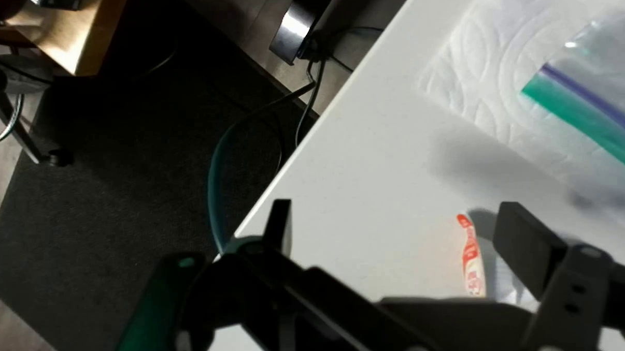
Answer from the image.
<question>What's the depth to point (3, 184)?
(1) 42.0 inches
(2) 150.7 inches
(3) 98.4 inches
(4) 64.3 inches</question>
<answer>4</answer>
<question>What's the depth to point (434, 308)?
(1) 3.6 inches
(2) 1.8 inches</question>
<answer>1</answer>
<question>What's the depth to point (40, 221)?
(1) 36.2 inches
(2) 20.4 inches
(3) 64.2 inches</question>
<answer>3</answer>
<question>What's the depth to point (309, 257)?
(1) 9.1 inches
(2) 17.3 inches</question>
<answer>1</answer>
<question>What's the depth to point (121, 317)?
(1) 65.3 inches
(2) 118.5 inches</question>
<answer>1</answer>
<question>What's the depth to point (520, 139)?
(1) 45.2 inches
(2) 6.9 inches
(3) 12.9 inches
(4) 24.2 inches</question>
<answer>2</answer>
